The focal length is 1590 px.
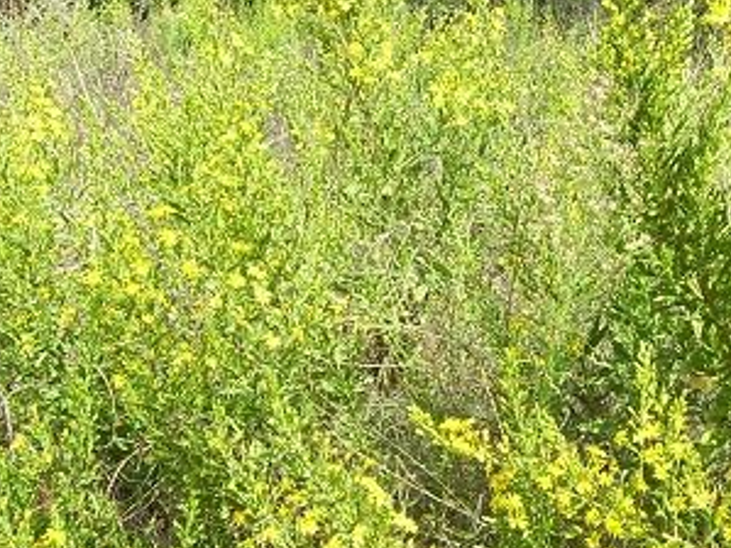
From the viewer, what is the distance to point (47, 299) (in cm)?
266

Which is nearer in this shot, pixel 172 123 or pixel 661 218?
pixel 661 218

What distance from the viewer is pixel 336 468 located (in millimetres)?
2278

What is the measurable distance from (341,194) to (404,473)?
0.58 metres

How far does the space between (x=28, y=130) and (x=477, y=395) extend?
1.00m

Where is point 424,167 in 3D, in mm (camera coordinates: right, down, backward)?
(117, -212, -3162)

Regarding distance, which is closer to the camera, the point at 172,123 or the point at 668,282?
the point at 668,282

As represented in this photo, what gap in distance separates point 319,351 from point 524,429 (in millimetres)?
444

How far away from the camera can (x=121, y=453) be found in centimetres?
303

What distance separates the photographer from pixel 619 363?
260 centimetres

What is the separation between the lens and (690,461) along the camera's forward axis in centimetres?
225

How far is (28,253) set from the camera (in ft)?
8.74

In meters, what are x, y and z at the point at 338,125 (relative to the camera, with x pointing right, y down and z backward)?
(-0.05, -0.29, -3.16)

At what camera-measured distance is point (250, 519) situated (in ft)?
8.18

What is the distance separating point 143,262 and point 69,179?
3.34 ft

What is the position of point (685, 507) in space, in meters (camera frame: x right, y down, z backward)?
(0.46, 0.33, -2.28)

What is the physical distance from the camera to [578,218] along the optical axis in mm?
2891

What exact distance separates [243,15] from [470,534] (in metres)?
2.60

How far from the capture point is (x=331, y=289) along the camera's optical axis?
2939 millimetres

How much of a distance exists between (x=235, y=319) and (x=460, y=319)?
63 centimetres
